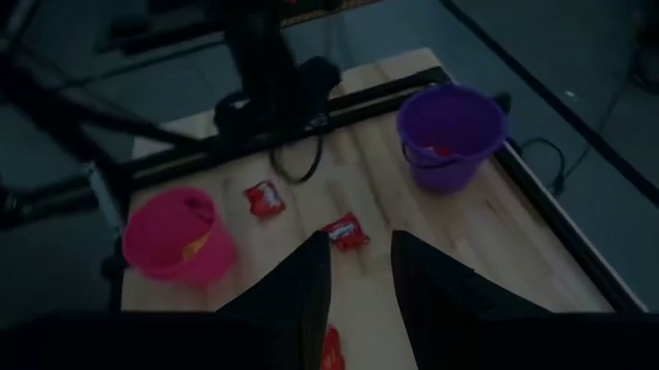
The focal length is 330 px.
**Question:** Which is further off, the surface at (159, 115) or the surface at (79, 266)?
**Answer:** surface at (159, 115)

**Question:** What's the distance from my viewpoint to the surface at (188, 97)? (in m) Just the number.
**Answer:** 2.30

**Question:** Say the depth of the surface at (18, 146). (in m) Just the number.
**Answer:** 2.17

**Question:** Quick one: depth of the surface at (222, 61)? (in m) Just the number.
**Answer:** 2.50

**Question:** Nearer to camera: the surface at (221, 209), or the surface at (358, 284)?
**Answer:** surface at (358, 284)

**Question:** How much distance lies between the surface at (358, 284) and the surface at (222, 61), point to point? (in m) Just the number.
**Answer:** 2.42

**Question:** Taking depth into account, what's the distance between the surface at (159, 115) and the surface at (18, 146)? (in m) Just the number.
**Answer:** 0.93

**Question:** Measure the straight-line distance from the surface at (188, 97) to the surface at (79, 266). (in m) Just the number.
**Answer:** 1.88

